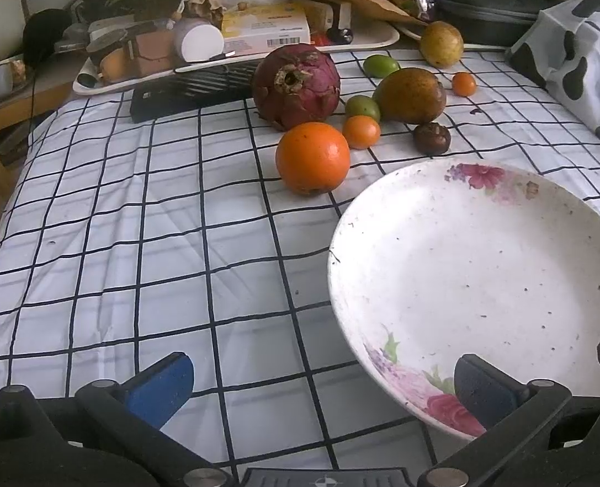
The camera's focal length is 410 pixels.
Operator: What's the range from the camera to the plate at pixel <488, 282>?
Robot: 232 mm
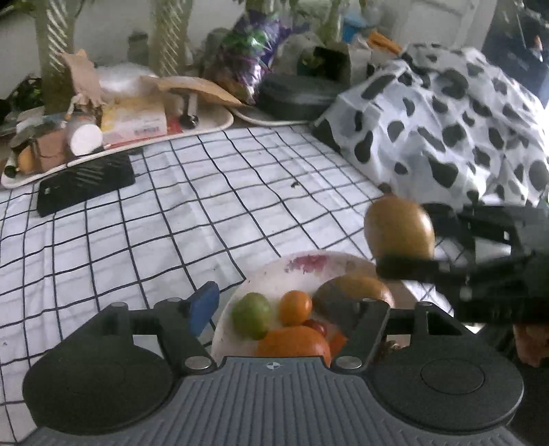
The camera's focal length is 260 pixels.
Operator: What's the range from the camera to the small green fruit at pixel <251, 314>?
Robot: 185 mm
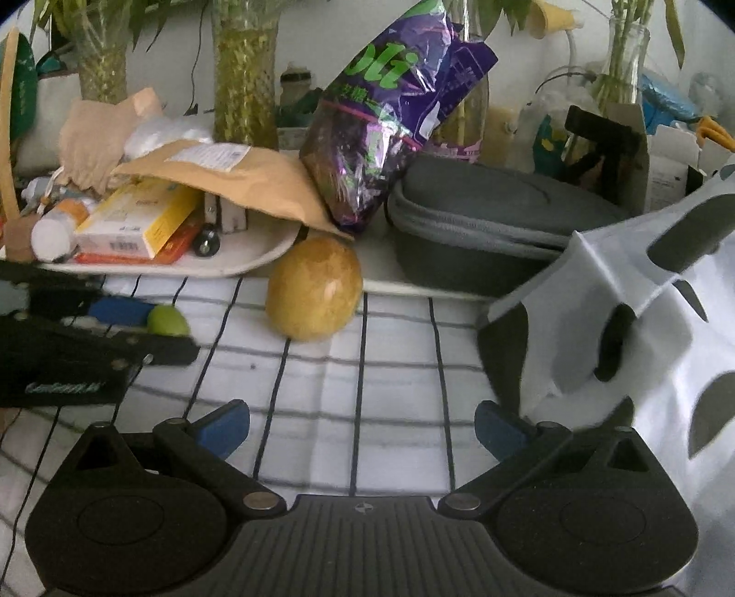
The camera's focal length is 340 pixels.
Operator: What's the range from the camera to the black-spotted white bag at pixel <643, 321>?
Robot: 121 mm
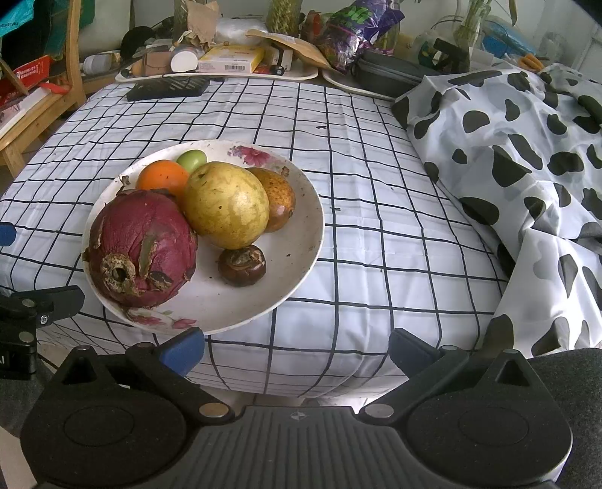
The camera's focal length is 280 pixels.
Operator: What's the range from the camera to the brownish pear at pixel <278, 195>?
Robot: 215 mm
